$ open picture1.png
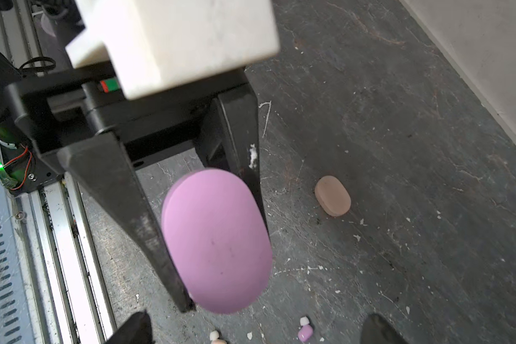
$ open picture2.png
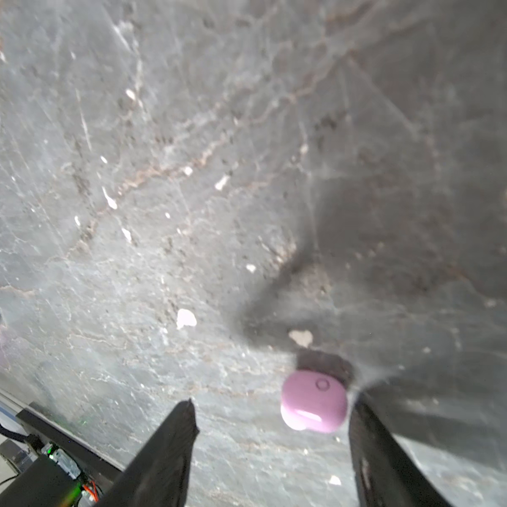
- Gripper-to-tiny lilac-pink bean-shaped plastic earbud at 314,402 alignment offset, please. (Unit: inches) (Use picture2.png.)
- 0.5 inches right; 0.4 inches up.
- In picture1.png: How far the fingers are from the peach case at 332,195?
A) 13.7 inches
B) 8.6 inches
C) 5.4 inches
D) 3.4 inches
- A
